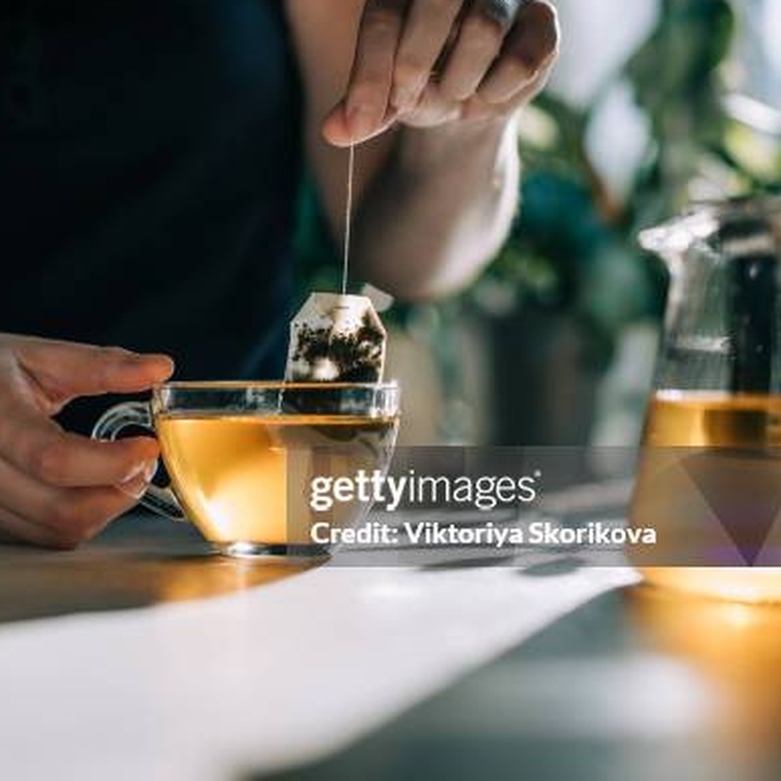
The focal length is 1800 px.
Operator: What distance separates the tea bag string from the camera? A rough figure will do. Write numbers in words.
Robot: Seventy-one centimetres.
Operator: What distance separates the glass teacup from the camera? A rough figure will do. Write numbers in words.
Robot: Seventy centimetres.
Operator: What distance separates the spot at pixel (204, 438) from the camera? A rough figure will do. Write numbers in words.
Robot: Seventy-one centimetres.
